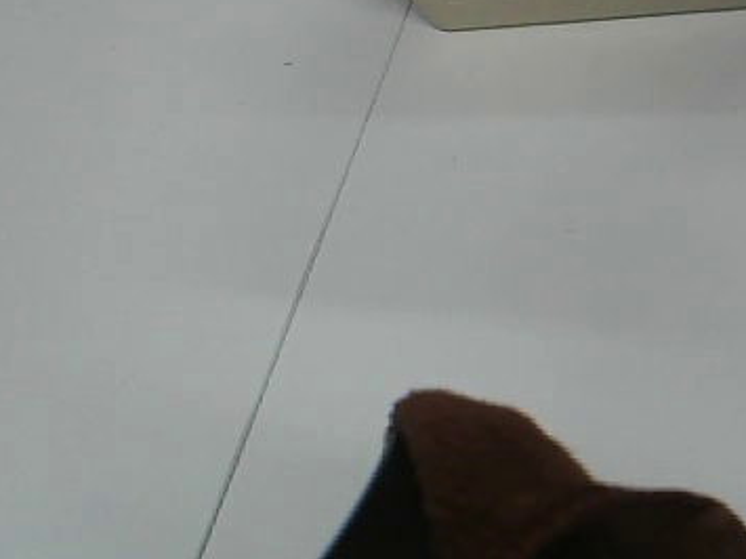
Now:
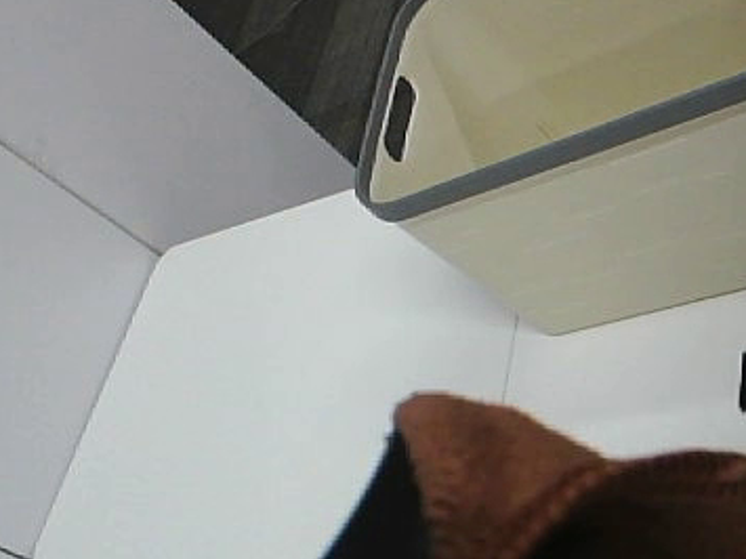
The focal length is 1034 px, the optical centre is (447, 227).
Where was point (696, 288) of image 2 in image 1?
[599, 5]
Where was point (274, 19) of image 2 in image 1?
out of view
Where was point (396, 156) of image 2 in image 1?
out of view
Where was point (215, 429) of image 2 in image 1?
[60, 67]
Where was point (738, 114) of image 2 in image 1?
out of view
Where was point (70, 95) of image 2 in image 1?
out of view
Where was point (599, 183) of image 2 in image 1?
out of view
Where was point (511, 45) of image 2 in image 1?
out of view
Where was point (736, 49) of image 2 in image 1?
out of view
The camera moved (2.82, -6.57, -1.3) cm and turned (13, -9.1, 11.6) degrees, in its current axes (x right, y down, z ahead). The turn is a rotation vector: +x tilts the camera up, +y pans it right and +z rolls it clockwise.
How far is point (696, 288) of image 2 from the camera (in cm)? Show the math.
Same point in image 1: (599, 5)
Lens distortion: small
Corrected for the turn = (599, 5) rotated by (-13, 9.1, -11.6) degrees = (740, 196)
Disparity in y = 196 - 288 = -92 px
Pixels from centre = 196 - 227 = -31 px
Depth = (focal length × move down - pixels from centre × move ahead) / disparity = (1034 × (-6.57) - (-31) × (-1.3)) / (-92) = (-6793.38 - 40.3) / (-92) = -6833.68 / (-92) = 74.3 cm
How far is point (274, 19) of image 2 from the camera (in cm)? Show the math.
Same point in image 1: out of view, so can't triangulate
Depth ≈ 340.7 cm
